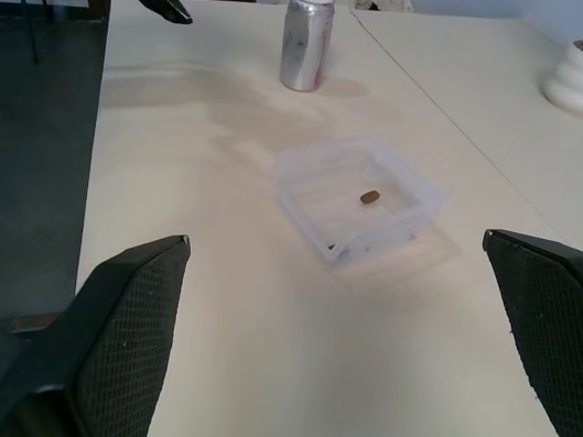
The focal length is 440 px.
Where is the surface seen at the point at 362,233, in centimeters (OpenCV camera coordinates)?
(5.3, 1.1, 32.7)

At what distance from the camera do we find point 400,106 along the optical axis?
52.5cm

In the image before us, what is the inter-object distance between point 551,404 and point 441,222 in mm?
311

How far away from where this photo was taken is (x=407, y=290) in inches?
12.48

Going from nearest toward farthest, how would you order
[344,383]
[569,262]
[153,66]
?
[569,262]
[344,383]
[153,66]

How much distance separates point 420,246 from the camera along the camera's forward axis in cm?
35.2

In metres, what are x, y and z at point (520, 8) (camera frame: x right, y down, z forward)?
(0.475, -0.437, 0.868)

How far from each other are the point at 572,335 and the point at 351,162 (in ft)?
1.172

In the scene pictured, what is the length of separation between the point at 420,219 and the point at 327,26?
245 mm

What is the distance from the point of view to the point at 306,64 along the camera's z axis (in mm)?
482

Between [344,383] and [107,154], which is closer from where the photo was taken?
[344,383]

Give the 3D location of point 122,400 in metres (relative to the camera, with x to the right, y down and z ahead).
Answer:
(-0.026, 0.028, 0.068)

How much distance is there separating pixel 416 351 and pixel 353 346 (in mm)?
41

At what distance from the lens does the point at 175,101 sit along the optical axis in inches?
18.31

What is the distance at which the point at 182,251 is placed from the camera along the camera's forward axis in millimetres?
97

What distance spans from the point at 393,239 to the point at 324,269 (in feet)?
0.222

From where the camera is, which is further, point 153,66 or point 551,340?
point 153,66

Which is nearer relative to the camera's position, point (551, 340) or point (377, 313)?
point (551, 340)

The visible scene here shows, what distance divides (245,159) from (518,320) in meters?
0.342

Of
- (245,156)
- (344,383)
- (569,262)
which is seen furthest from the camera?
(245,156)

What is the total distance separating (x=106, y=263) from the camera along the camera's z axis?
7.8cm

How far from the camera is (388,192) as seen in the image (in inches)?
15.50

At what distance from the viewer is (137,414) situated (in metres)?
0.072
